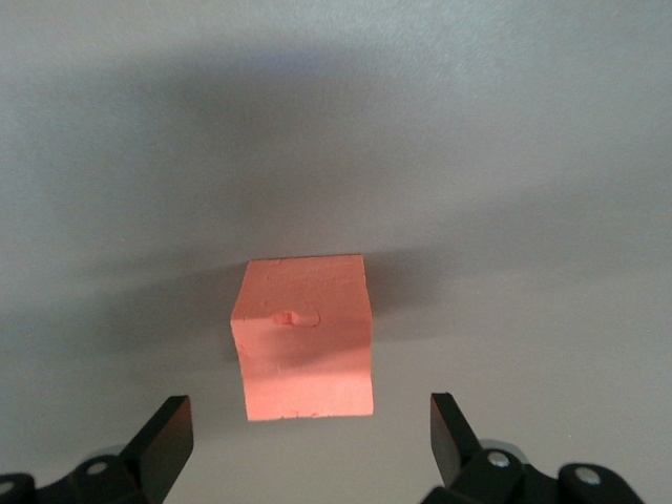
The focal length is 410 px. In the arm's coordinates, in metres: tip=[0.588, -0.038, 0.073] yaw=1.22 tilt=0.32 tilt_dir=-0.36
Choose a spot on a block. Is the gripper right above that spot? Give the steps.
Block: at (301, 328)
Where the gripper would land: (314, 356)
Gap right in the image: about -0.006 m
Gap up in the image: about 0.016 m
Image right, in the arm's axes = (cos(yaw), sin(yaw)) = (cos(1.22), sin(1.22)) = (0.344, 0.939)
Image up, in the arm's axes = (-sin(yaw), cos(yaw)) = (-0.939, 0.344)
Move = gap right * image right + gap up * image up = -0.006 * (0.344, 0.939) + 0.016 * (-0.939, 0.344) = (-0.017, 0.000) m
Goal = tip + move = (0.588, -0.038) + (-0.017, 0.000) = (0.571, -0.038) m
Length of the move = sqrt((-0.017)^2 + 0.000^2) = 0.017 m
Lined up (within 0.02 m)? 0.017 < 0.02, so yes
